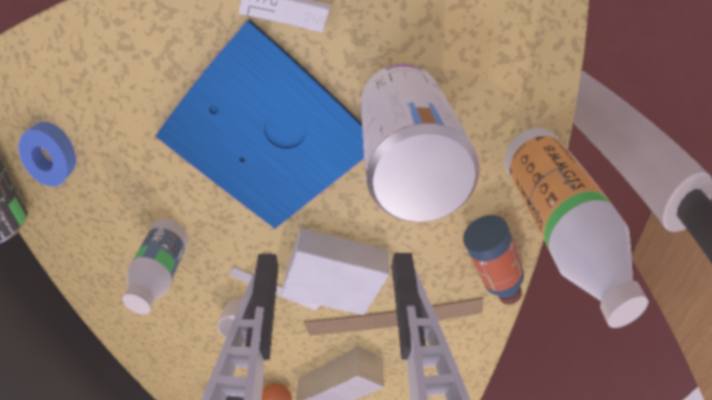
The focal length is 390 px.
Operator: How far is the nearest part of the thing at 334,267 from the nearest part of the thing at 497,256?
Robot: about 8.0 centimetres
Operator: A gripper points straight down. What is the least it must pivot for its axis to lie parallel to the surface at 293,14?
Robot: about 90 deg
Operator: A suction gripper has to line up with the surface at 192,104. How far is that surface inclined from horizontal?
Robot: about 0 deg
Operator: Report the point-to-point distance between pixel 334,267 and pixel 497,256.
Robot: about 16.0 centimetres
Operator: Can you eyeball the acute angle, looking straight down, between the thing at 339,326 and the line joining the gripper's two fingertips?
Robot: about 13 deg
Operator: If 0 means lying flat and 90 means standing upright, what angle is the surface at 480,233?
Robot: about 90 deg
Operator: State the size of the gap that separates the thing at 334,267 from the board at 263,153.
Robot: about 2.0 centimetres
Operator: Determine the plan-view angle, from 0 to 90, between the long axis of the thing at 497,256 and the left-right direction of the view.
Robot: about 60 deg
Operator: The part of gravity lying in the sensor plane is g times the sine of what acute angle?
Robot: about 36 deg
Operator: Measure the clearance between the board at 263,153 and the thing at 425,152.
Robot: about 0.5 centimetres
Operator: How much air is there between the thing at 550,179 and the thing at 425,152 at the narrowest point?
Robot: about 7.8 centimetres
